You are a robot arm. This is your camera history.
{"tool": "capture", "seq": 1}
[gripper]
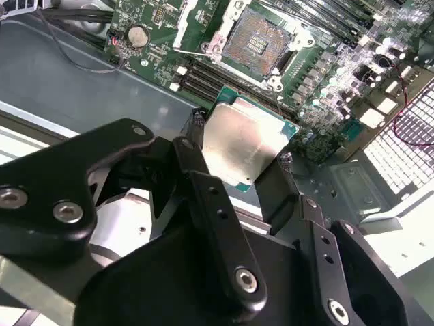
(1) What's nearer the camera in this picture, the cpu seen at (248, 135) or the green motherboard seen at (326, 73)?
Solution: The cpu
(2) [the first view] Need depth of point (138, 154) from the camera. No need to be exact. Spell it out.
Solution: One hundred three millimetres
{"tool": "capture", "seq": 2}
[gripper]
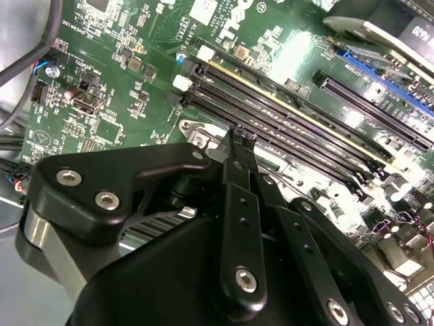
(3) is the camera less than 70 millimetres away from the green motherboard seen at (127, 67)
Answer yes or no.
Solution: No
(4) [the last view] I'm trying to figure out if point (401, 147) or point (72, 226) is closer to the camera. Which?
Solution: Point (72, 226)
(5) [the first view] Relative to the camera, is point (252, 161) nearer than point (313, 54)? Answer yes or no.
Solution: Yes
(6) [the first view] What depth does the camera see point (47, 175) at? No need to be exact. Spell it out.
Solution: Seventy-one millimetres
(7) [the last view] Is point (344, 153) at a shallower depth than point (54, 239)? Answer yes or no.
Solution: No
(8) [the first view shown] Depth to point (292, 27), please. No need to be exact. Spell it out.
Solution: Two hundred seventy millimetres
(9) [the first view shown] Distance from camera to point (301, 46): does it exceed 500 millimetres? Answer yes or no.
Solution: No
